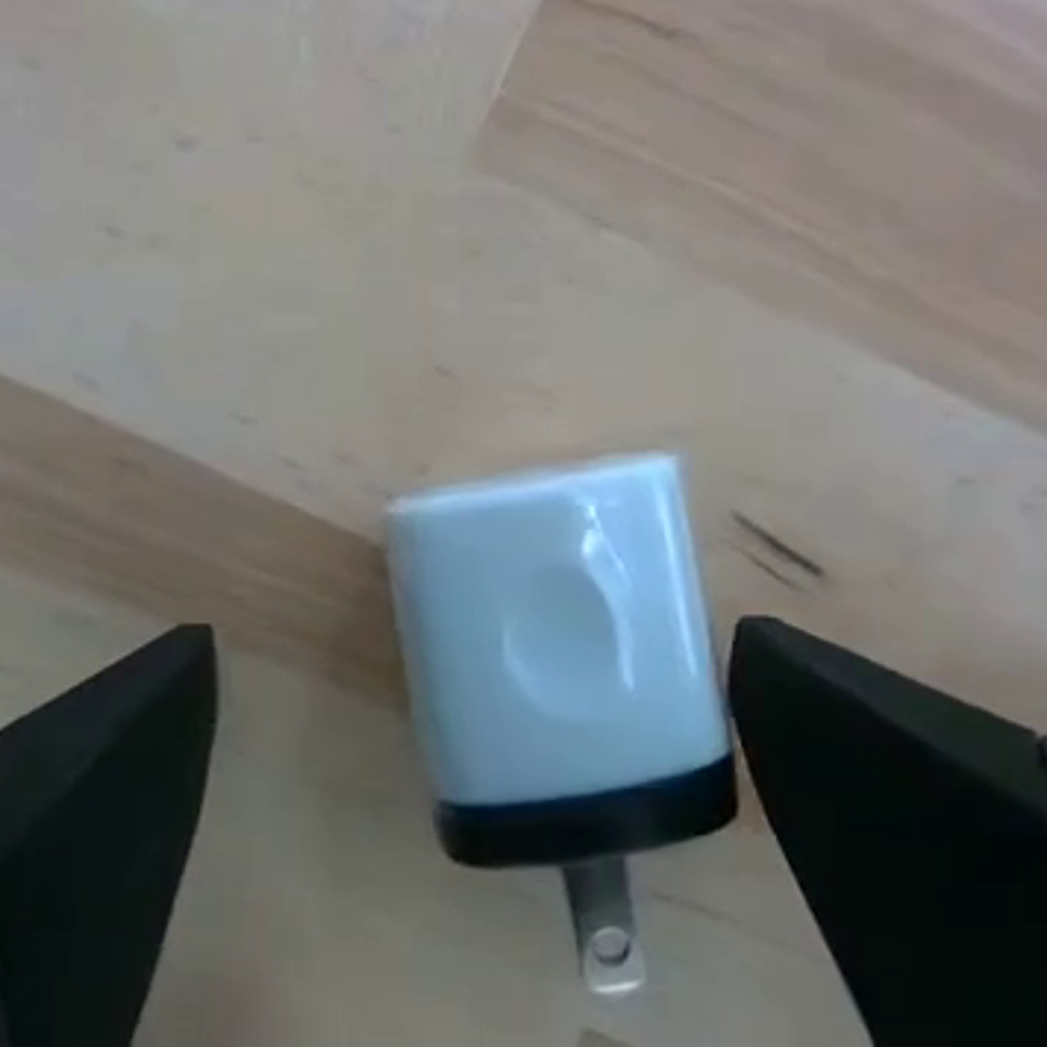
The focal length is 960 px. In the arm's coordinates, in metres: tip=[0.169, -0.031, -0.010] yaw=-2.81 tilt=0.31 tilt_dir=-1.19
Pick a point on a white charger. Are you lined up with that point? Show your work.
White charger: at (545, 566)
Where the gripper would land: (502, 680)
Gap right in the image ≈ 0.002 m
Gap up in the image ≈ 0.015 m
Image right, in the arm's axes = (cos(yaw), sin(yaw)) = (cos(-2.81), sin(-2.81)) = (-0.946, -0.326)
Image up, in the arm's axes = (-sin(yaw), cos(yaw)) = (0.326, -0.946)
Move = gap right × image right + gap up × image up = 0.002 × (-0.946, -0.326) + 0.015 × (0.326, -0.946) = (0.003, -0.015) m
New position = tip + move = (0.169, -0.031) + (0.003, -0.015) = (0.172, -0.046) m
Length of the move = √(0.003² + (-0.015)²) = 0.015 m
Lined up (within 0.02 m)? 0.015 < 0.02, so yes
